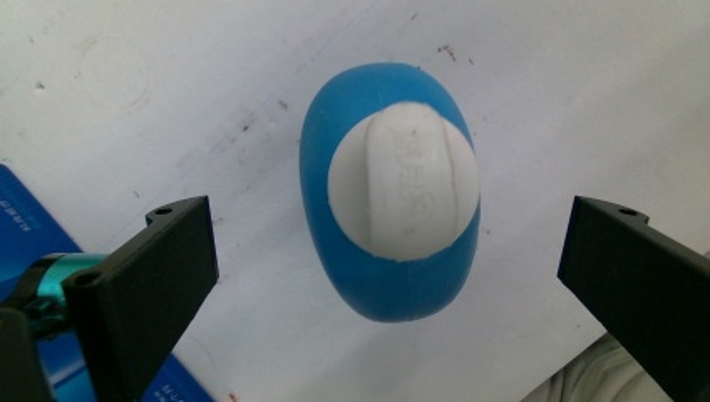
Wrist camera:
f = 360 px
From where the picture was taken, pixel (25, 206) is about 24.9 cm away.
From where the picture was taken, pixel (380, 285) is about 10.2 cm away.
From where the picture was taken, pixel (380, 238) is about 7.6 cm away.
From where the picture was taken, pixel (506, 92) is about 26.3 cm away.
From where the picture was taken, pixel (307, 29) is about 25.8 cm away.
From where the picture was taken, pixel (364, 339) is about 27.4 cm away.
